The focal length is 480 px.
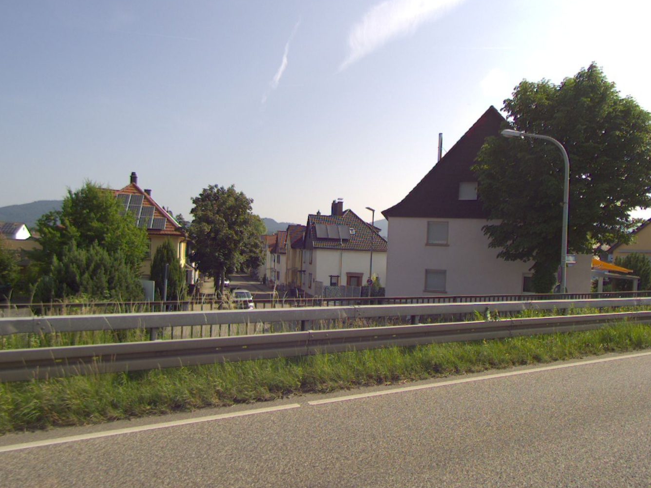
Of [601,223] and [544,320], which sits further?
[601,223]

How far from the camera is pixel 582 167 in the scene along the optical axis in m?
23.1

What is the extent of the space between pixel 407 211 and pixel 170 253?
1534 centimetres

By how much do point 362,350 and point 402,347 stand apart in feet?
2.62

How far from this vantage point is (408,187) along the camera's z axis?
102 feet

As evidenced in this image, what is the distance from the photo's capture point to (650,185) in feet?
74.8

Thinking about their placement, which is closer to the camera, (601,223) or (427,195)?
(601,223)

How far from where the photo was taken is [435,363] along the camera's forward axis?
6898 millimetres

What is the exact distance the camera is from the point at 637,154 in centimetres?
2193

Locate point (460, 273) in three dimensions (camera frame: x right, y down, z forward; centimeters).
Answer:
(849, 181, 3064)

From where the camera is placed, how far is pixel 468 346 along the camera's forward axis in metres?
7.59

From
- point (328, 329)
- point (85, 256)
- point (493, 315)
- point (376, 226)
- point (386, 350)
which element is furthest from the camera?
point (376, 226)

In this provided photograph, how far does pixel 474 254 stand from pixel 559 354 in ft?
74.9

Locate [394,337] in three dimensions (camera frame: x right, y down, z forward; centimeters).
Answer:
(99, 131, 694)

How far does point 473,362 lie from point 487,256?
24.3 metres

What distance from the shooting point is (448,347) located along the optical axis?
291 inches

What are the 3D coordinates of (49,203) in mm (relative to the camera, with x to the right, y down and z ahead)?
(-16602, -2348, 28429)

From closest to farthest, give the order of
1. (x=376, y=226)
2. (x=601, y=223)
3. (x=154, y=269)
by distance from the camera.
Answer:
1. (x=601, y=223)
2. (x=154, y=269)
3. (x=376, y=226)

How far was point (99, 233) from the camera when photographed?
28553 millimetres

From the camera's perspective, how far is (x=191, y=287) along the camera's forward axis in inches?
2084

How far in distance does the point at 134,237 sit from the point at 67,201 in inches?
170

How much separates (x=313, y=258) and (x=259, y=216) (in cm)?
2316

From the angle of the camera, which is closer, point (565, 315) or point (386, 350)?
point (386, 350)
